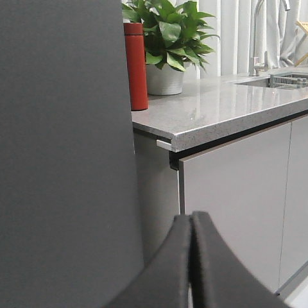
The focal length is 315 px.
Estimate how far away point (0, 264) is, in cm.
53.6
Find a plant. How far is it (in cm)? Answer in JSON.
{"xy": [167, 35], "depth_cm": 101.9}
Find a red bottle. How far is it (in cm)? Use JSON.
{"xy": [136, 64], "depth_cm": 90.1}
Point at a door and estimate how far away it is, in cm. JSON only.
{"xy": [55, 147], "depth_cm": 55.7}
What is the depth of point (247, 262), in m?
1.103
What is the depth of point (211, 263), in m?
0.080
